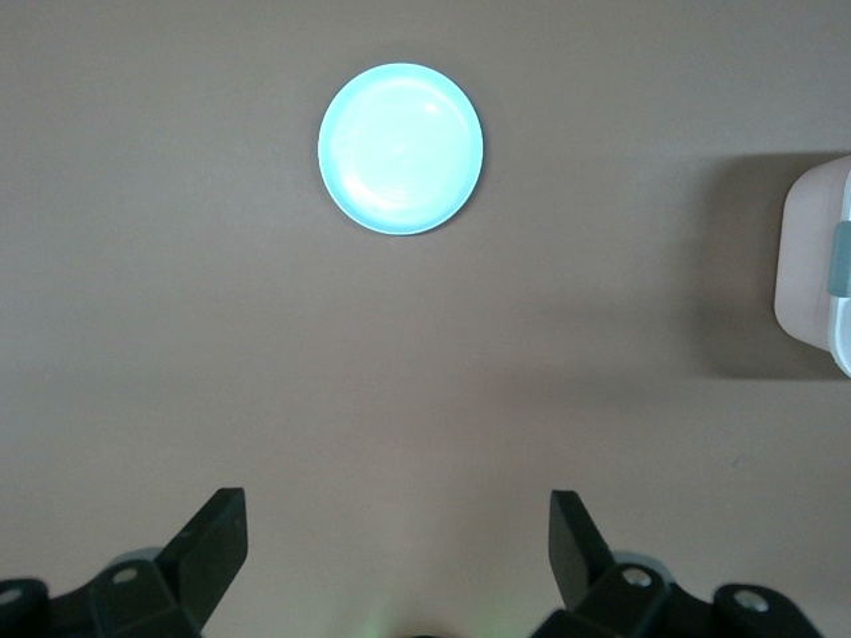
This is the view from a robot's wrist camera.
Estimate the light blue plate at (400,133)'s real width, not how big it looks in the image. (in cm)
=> 19
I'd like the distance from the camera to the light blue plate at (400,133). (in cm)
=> 58
